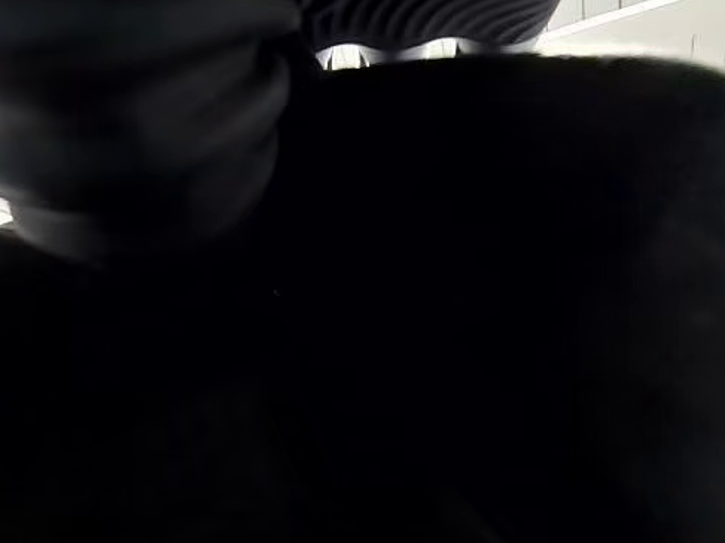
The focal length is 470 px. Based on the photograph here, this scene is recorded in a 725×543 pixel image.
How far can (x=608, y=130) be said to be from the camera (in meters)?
0.077

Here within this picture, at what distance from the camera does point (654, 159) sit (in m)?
0.077

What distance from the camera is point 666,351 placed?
69mm

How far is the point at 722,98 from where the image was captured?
0.081 metres

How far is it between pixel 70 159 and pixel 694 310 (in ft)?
0.277

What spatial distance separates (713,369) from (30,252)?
0.317 ft

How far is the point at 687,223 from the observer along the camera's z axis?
0.248ft

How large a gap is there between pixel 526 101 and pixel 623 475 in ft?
0.182

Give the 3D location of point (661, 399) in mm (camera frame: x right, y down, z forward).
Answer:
(41, 18, 66)

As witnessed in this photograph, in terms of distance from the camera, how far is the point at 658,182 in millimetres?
76

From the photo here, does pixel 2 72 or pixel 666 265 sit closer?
pixel 2 72

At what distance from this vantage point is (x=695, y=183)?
78 millimetres

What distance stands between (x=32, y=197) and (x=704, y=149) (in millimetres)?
97

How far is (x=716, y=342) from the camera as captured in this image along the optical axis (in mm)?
70

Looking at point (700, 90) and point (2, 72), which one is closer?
point (2, 72)

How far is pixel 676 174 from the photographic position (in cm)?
7.7

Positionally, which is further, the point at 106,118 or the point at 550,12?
the point at 550,12

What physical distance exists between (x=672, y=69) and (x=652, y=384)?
0.053 metres

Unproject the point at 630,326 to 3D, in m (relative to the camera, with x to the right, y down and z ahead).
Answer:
(0.038, 0.008, 0.070)

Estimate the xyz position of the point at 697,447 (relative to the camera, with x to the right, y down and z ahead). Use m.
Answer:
(0.044, 0.023, 0.064)
